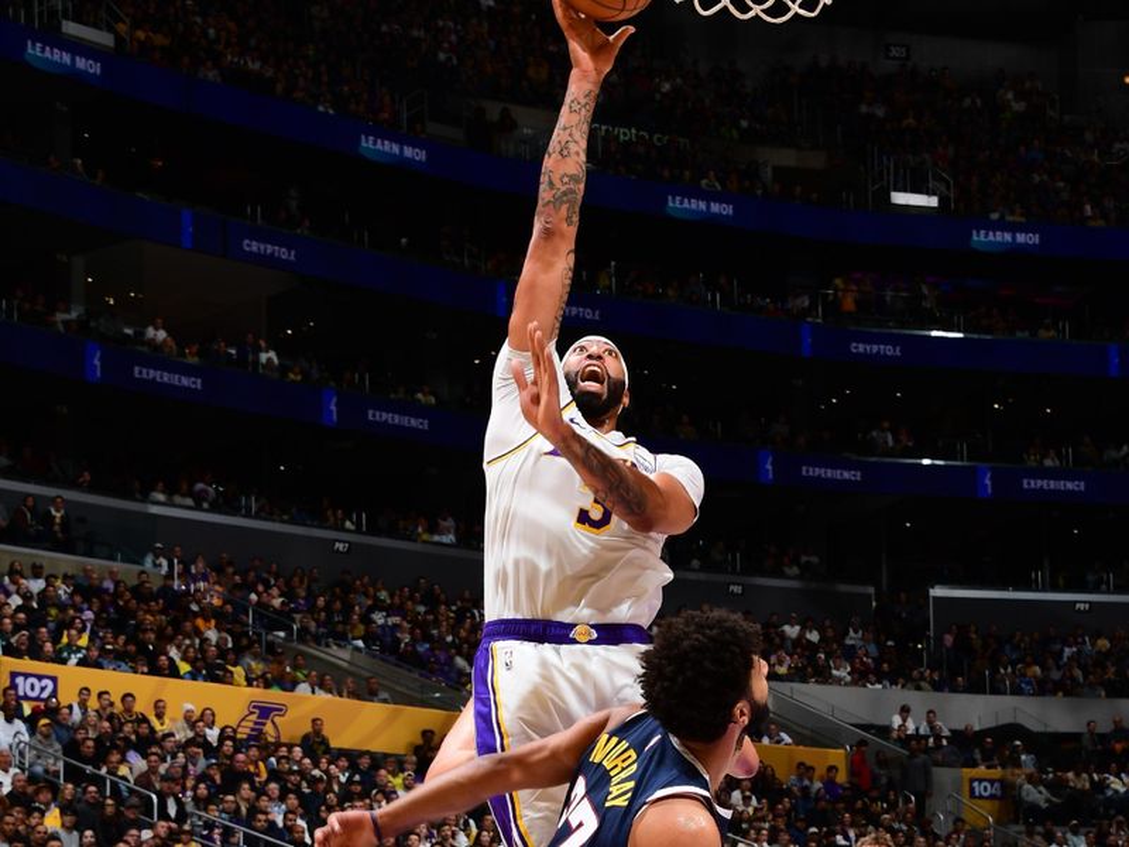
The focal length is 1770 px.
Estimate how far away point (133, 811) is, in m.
16.695
